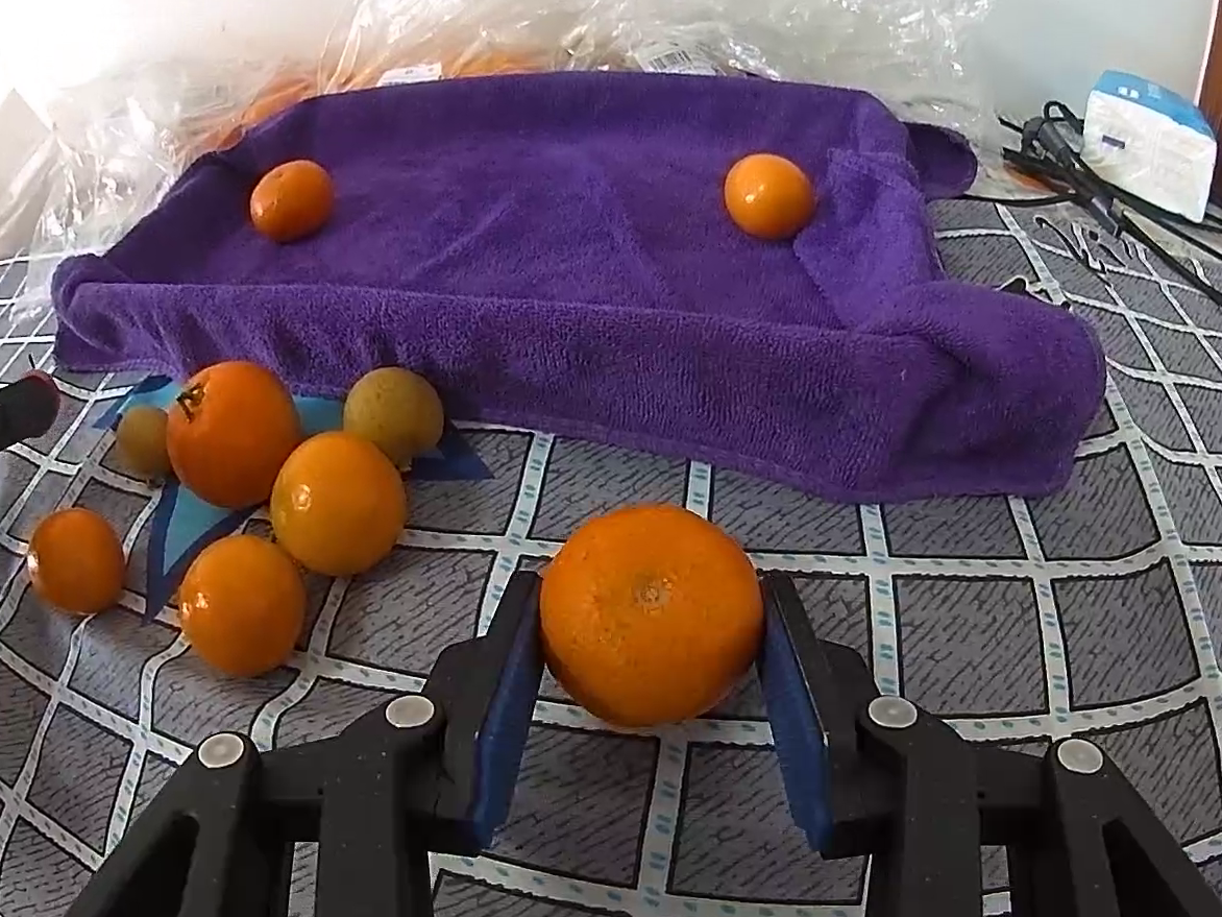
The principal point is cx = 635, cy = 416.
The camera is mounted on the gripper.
What is the camera-relative position of the large orange mandarin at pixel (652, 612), in mm, with the axes x right, y up, z backward?
(0, -29, -98)
